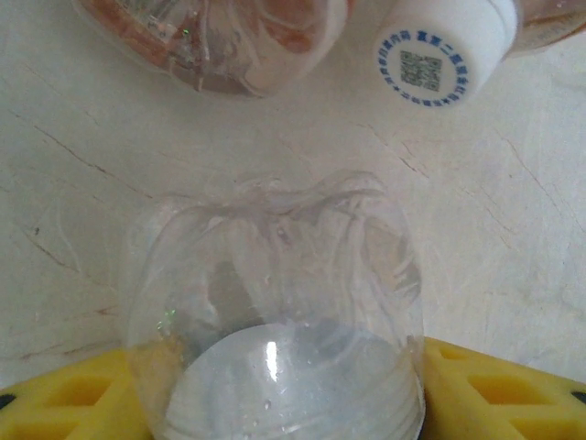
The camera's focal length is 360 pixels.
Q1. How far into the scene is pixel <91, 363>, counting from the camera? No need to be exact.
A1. The camera sees pixel <91, 363> at a depth of 7 cm.

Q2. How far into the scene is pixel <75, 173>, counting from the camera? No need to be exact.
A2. The camera sees pixel <75, 173> at a depth of 8 cm.

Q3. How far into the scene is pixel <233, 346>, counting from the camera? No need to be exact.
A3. The camera sees pixel <233, 346> at a depth of 7 cm.

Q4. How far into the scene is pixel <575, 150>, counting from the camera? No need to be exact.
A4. The camera sees pixel <575, 150> at a depth of 19 cm.

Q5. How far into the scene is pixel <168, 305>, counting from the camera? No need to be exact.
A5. The camera sees pixel <168, 305> at a depth of 8 cm.

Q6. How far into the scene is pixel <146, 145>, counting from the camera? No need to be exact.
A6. The camera sees pixel <146, 145> at a depth of 9 cm.

